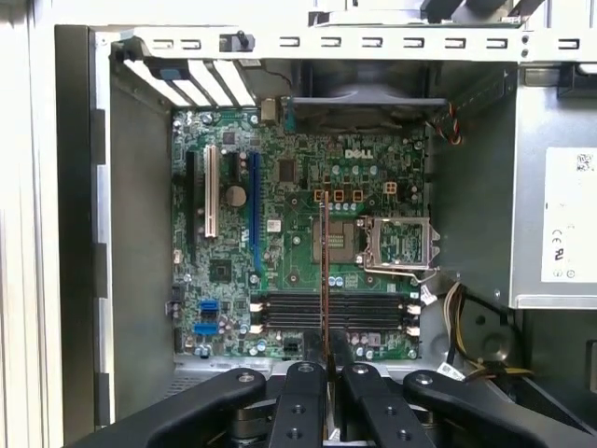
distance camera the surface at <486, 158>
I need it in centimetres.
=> 24.6 cm
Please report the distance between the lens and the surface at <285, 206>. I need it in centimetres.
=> 35.8 cm
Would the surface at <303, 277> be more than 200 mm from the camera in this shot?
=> yes
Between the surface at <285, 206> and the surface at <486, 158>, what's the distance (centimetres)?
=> 18.0 cm
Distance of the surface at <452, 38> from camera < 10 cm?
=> no
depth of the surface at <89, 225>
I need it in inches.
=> 8.1 in
